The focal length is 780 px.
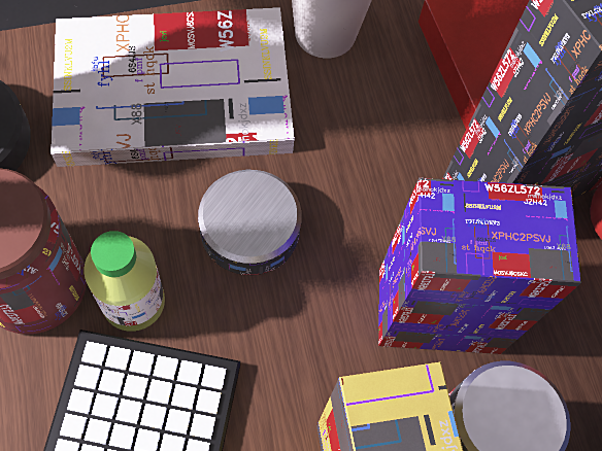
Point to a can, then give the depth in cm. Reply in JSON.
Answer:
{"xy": [509, 423], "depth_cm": 50.2}

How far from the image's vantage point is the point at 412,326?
58.0 cm

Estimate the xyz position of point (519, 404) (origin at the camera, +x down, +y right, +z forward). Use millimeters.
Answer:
(115, 139, 508)

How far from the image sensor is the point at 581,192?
69.1 centimetres

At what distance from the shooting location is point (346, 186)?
2.261 feet

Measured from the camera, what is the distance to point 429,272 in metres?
0.480

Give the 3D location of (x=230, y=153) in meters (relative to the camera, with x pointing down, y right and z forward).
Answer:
(-0.064, -0.063, 0.690)

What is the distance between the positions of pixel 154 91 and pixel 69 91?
0.075 metres

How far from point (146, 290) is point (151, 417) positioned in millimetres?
97

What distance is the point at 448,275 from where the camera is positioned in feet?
1.583

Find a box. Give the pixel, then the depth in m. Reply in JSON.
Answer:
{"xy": [476, 265], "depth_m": 0.484}

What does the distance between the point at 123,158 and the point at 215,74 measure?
11.3 centimetres

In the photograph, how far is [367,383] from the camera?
1.487ft

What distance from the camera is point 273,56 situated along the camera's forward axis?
28.06 inches

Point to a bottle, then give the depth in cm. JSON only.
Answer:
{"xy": [125, 281], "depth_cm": 54.7}

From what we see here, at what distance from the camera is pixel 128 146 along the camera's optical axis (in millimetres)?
665

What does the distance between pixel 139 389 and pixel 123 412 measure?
0.021m
